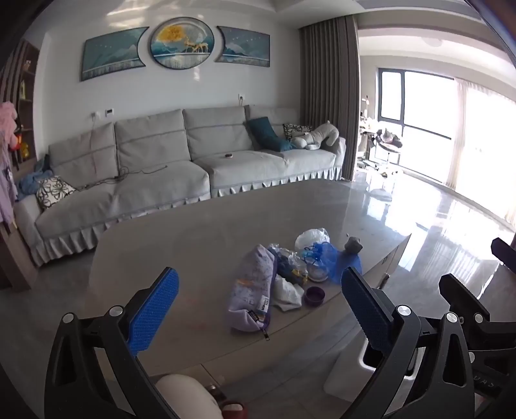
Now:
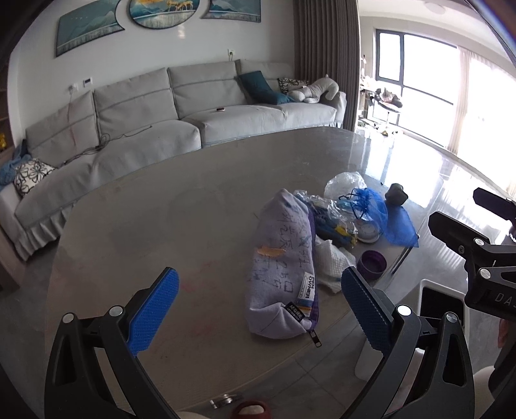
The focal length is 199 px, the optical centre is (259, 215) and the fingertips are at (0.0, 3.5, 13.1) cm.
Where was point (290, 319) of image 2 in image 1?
[250, 319]
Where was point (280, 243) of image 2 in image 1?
[251, 278]
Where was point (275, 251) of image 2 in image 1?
[247, 282]
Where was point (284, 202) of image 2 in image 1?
[258, 253]
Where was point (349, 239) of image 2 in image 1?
[301, 279]
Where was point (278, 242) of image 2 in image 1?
[250, 277]
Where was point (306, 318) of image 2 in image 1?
[260, 321]
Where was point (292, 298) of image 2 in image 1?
[253, 308]
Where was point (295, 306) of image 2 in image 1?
[254, 313]
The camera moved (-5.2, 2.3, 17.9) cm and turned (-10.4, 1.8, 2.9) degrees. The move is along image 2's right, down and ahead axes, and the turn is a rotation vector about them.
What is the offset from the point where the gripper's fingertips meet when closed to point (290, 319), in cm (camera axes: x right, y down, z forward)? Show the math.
In image 1: (250, 319)
Lens distortion: too large to triangulate
Estimated depth ≈ 17.9 cm
Right of the camera ≈ 3.1 cm
Down from the camera ≈ 10.4 cm
From the fingertips = (right, down, depth) - fingertips = (3.1, 10.4, 17.9) - (0.0, 3.5, 13.1) = (3.1, 6.9, 4.8) cm
Between the fingers? no
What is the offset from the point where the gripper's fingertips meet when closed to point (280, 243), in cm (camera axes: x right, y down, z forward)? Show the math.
In image 1: (251, 278)
Lens distortion: small
Without the rotation = (251, 278) rotated by (10.4, -1.8, -2.9) degrees = (247, 241)
Disparity in x = 247 - 280 = -33 px
Pixels from centre = 247 - 259 = -12 px
Depth = (focal length * move right - pixels from centre * move ahead) / disparity = (199 * (-5.2) - (-12) * 17.9) / (-33) = (-1034.8 - (-214.8)) / (-33) = -820 / (-33) = 24.8 cm
Right of the camera = (x - centre x) * depth / focal length = (280 - 259) * 24.8 / 199 = 2.6 cm
Down from the camera = (y - centre y) * depth / focal length = (243 - 215) * 24.8 / 199 = 3.5 cm
From the fingertips = (right, down, depth) - fingertips = (2.6, 3.5, 24.8) - (0.0, 3.5, 13.1) = (2.6, 0.0, 11.7) cm
Between the fingers? no
